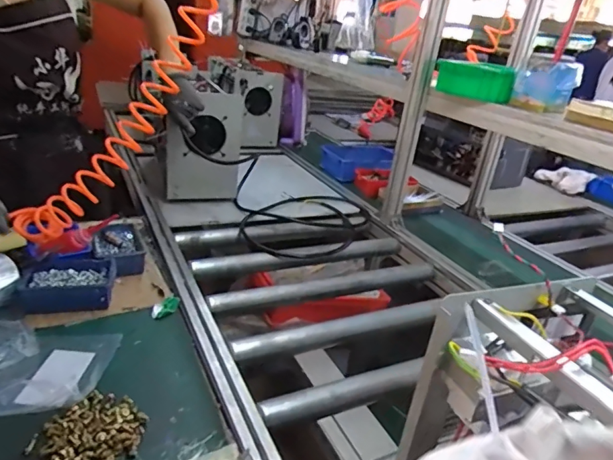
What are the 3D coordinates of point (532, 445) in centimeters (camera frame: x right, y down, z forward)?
(10.5, 10.0, 21.4)

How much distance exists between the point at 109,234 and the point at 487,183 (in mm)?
1133

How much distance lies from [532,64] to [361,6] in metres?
1.43

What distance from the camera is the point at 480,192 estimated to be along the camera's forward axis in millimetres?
1488

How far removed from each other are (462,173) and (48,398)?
184.3 cm

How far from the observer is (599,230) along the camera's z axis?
1770 millimetres

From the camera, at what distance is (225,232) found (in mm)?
1224

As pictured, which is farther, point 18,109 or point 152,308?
point 18,109

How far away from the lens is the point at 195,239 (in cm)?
118.0

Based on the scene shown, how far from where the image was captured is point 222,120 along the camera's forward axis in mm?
1260

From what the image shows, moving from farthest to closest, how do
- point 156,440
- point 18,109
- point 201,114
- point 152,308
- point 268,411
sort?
point 201,114 → point 18,109 → point 152,308 → point 268,411 → point 156,440

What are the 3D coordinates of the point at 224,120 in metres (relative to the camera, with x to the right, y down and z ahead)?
(-0.227, -0.305, 1.261)

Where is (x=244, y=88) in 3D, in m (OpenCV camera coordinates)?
(-0.256, -0.580, 1.860)

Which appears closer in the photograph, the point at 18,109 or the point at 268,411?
the point at 268,411

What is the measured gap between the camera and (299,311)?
4.098ft

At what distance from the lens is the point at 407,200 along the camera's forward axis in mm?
1437

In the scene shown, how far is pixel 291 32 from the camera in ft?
7.35

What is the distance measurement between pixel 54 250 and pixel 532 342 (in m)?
0.80

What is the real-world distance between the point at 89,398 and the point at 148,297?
260 millimetres

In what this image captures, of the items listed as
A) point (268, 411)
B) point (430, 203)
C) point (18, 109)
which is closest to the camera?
point (268, 411)

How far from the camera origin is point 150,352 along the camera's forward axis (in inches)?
28.20

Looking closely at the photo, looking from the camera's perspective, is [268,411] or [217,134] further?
[217,134]

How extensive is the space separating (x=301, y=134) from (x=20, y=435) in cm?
173.2
